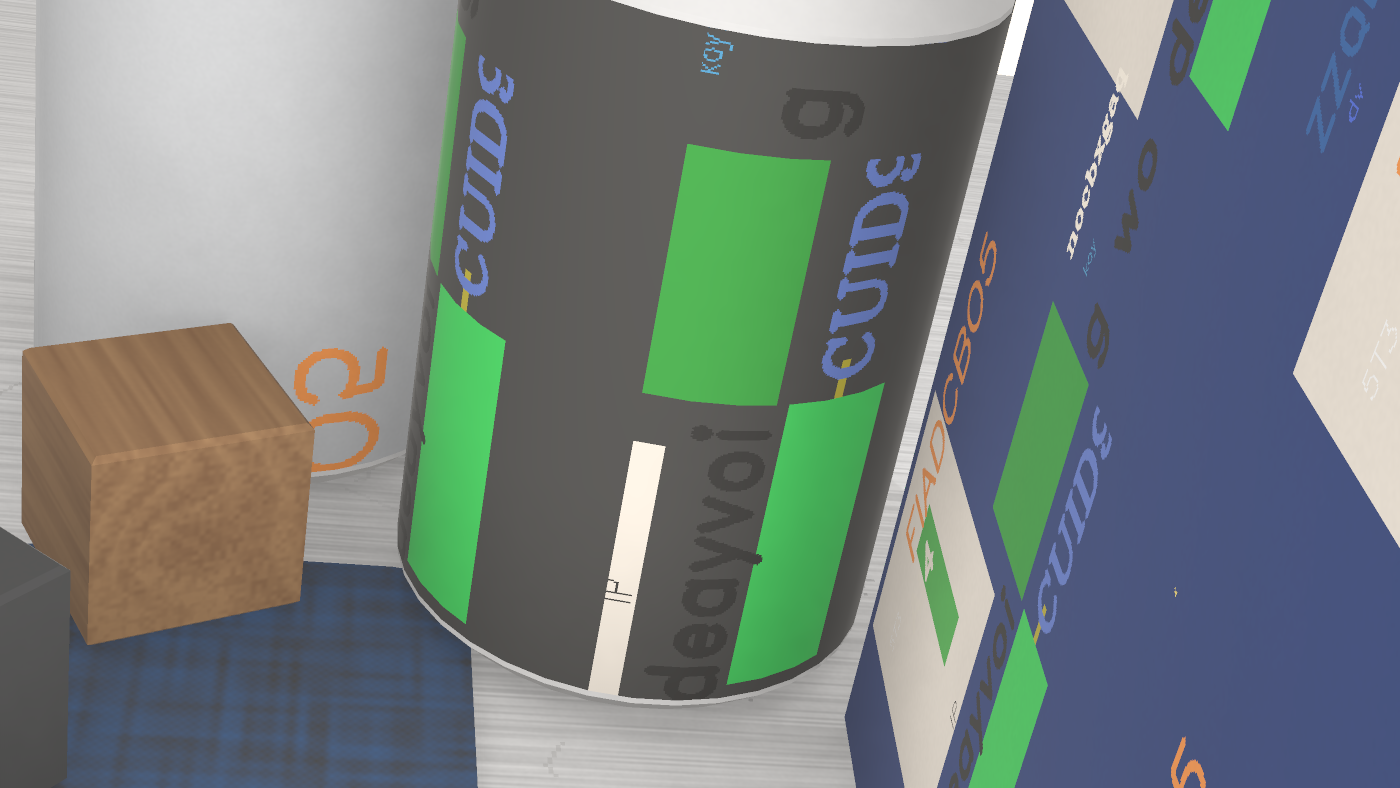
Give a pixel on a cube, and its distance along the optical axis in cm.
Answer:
[164, 478], 27.2 cm

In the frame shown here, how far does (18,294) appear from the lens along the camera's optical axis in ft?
1.197

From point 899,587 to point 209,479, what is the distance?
0.318 ft

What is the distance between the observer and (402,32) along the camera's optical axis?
28.9 centimetres

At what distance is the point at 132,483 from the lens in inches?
10.60

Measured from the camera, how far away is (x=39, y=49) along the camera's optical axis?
0.305 m

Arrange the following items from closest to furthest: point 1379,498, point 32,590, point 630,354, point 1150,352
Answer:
1. point 1379,498
2. point 1150,352
3. point 32,590
4. point 630,354

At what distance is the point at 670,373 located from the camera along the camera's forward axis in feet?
0.843

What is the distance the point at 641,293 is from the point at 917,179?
0.126ft

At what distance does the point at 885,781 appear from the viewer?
0.267 metres

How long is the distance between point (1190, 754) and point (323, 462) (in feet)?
0.620

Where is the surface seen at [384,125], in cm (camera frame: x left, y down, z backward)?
(4.7, -4.0, -29.6)

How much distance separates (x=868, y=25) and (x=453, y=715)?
114 millimetres

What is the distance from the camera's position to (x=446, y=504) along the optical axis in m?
0.284

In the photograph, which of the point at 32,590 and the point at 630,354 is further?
the point at 630,354

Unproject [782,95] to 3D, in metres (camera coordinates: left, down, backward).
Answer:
(-0.010, -0.036, -0.238)

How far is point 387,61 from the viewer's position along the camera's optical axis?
0.952ft

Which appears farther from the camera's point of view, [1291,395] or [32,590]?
[32,590]
